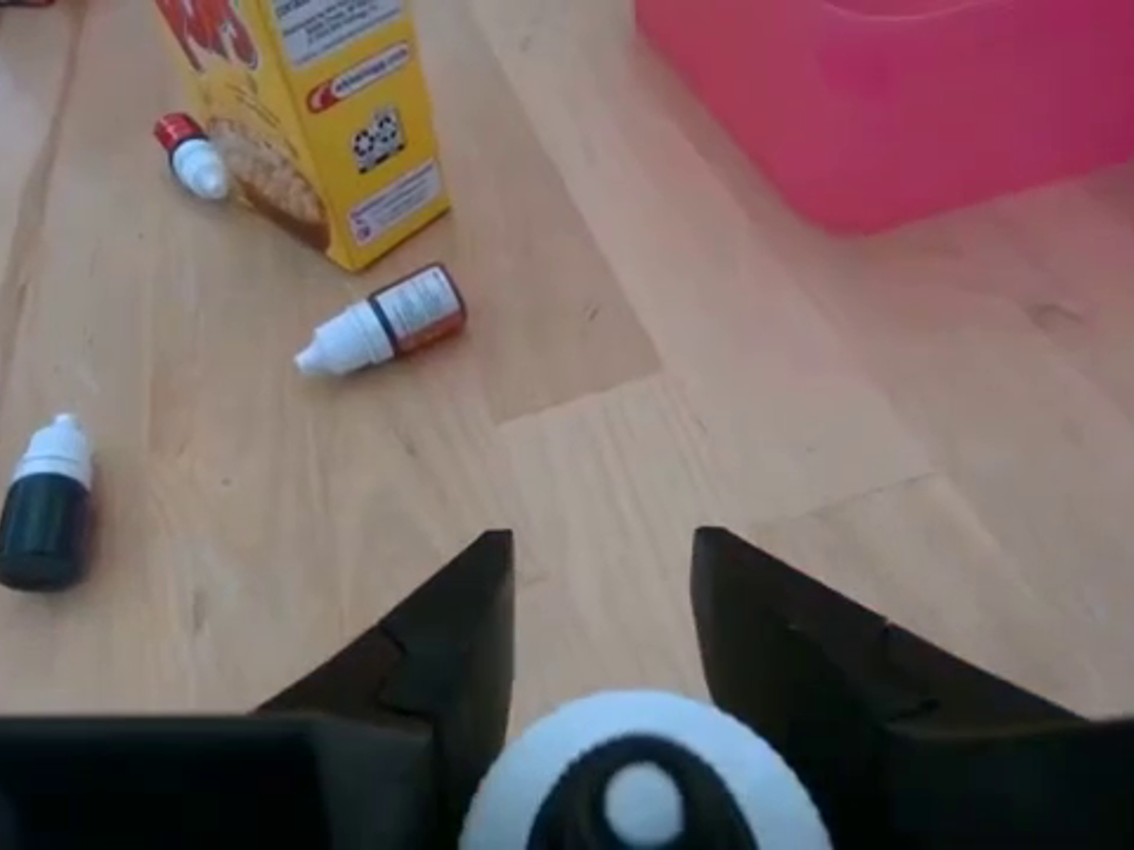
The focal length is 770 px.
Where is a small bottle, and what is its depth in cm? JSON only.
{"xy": [414, 315], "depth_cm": 20.9}
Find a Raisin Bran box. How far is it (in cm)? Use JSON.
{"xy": [303, 72], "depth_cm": 19.4}
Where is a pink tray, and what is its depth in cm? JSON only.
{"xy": [908, 107], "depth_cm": 19.1}
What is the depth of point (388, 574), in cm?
18.0
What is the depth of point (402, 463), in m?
0.20
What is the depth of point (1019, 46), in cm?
18.3
